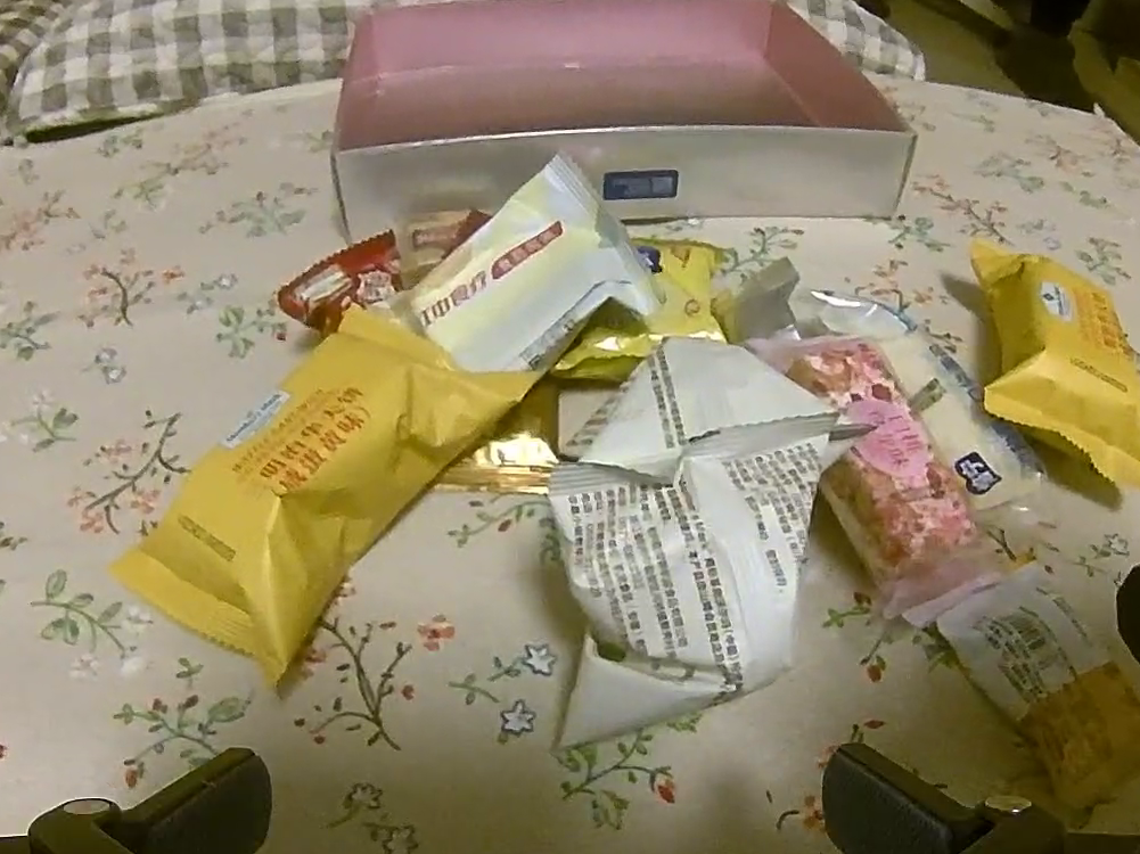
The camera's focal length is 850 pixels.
Relative to the large yellow packet near [277, 510], the white printed packet near [682, 516] is on the right in the image.
Vertical direction in the photo, the large yellow packet near [277, 510] to the pink box near [689, 105]: up.
Horizontal move in the image needed to bring the pink box near [689, 105] to the large yellow packet near [277, 510]: left.
Vertical direction of the pink box near [689, 105] from the white printed packet near [682, 516] in the frame: up
toward the pink box near [689, 105], the camera-relative depth direction for the large yellow packet near [277, 510]: farther
The depth of the pink box near [689, 105] relative to the white printed packet near [682, 516], from the camera's perspective: farther.
